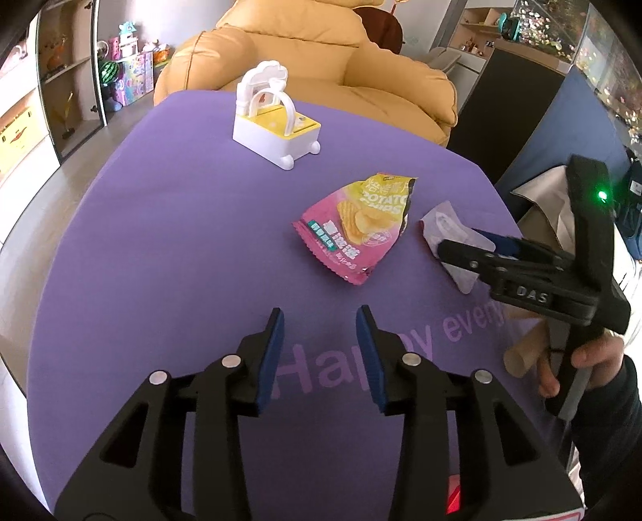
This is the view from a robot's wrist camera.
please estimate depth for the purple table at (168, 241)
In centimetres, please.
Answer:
13.3 centimetres.
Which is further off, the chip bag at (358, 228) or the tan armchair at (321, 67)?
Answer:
The tan armchair.
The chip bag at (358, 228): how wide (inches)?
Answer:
2.2 inches.
